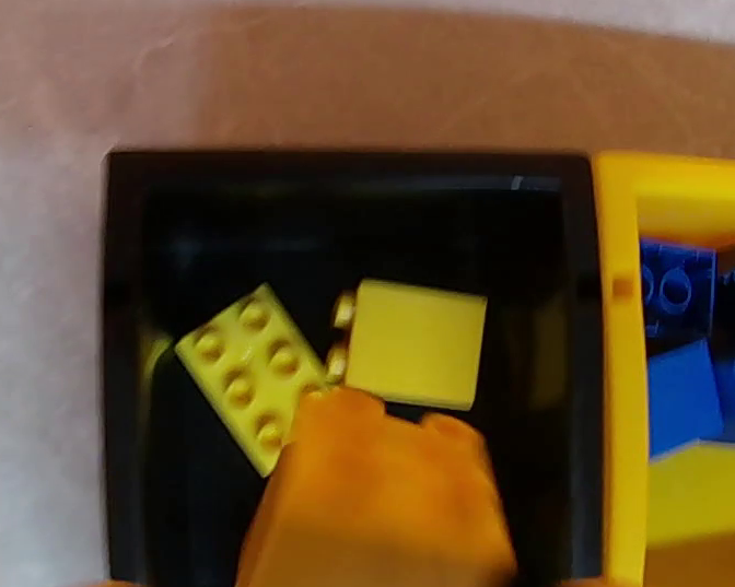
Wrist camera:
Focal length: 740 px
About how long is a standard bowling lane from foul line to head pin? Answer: It is about 18.3 metres, or 60 feet, long.
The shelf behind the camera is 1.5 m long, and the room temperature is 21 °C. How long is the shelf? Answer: 1.5 m
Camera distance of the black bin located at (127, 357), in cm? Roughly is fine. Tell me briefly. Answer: It's roughly 16 cm from the lens.
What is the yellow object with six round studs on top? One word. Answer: Brick
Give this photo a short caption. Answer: Toy bricks in bins, seen from above
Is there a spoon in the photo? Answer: No, there is no spoon in the photo.
